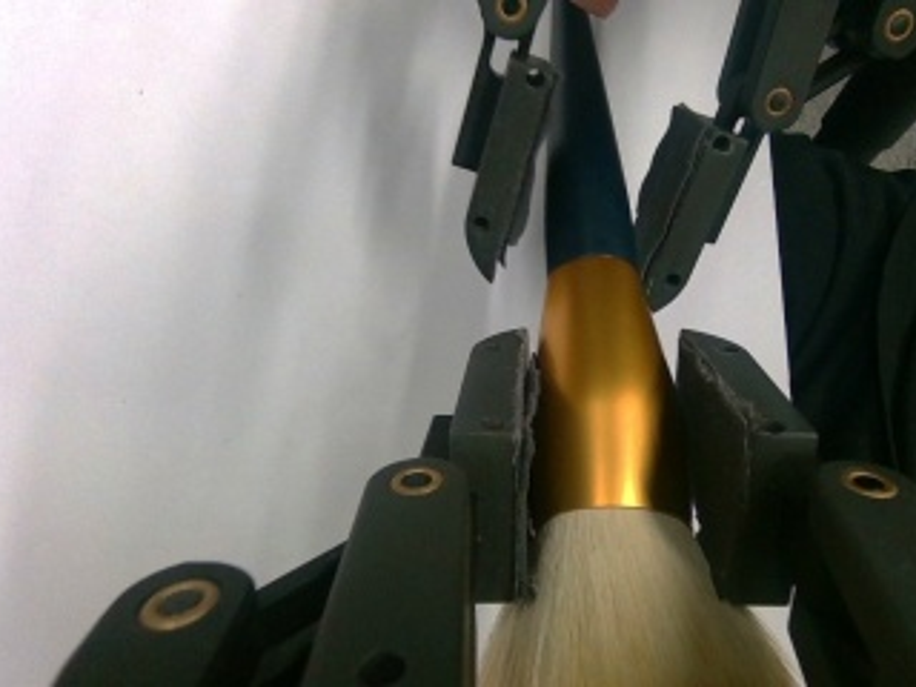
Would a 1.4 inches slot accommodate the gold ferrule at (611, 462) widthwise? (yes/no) Yes
